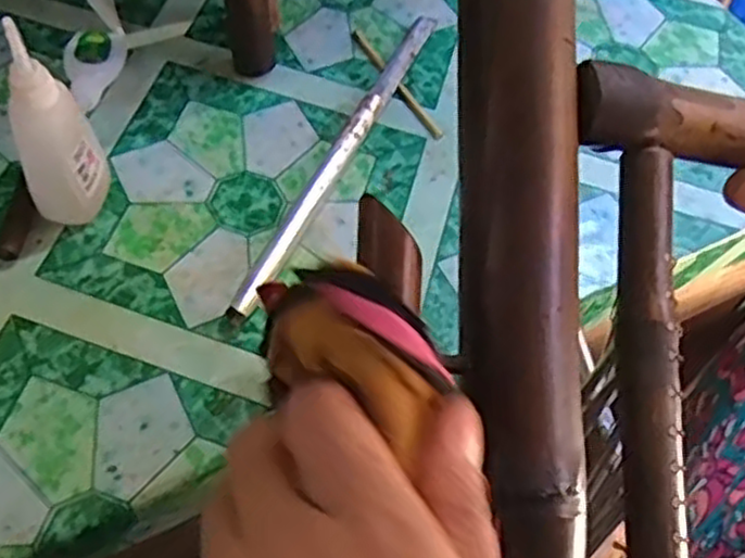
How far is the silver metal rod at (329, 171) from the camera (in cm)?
42.0
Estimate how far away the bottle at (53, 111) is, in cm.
35.6
